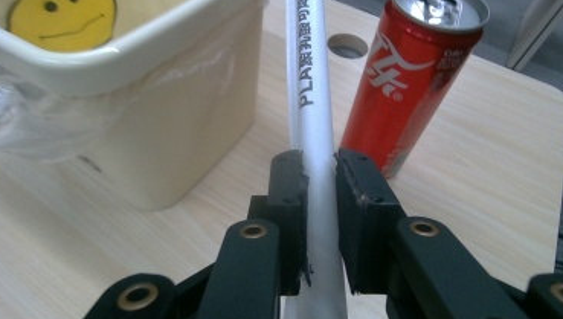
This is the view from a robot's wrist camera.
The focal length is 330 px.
**Camera-wise, the surface at (354, 70) or the red aluminium drink can @ (406, 77), which is closer?**
the red aluminium drink can @ (406, 77)

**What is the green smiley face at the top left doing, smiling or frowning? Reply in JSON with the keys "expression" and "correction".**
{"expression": "smiling", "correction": "The smiley face is yellow, not green."}

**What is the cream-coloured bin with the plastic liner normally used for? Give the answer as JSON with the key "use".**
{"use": "holding rubbish until it is thrown away"}

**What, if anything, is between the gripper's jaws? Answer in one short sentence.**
A long, thin white object with dark printed lettering is between the jaws.

